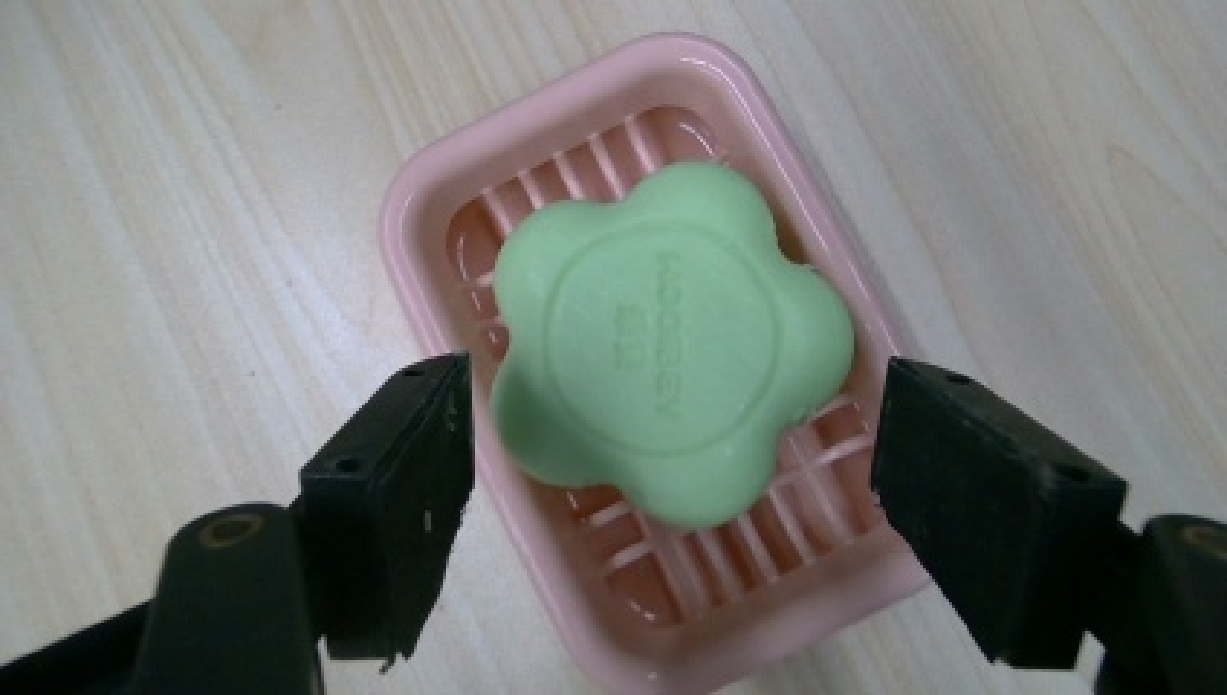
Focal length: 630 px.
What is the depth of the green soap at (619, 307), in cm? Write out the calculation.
Actual span ≈ 6.0 cm
Edge pixels: (529, 217), (775, 462)
Span in the image = √((775 − 529)² + (462 − 217)²) = 347 px
Distance = focal length × actual span / span in the image = 630 × 6.0 / 347 = 10.9 cm
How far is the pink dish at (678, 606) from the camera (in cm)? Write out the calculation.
Actual span ≈ 12.0 cm
Edge pixels: (535, 95), (809, 644)
Span in the image = √((809 − 535)² + (644 − 95)²) = 614 px
Distance = focal length × actual span / span in the image = 630 × 12.0 / 614 = 12.3 cm
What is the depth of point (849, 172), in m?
0.15
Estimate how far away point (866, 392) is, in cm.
12.9
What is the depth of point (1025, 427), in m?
0.07
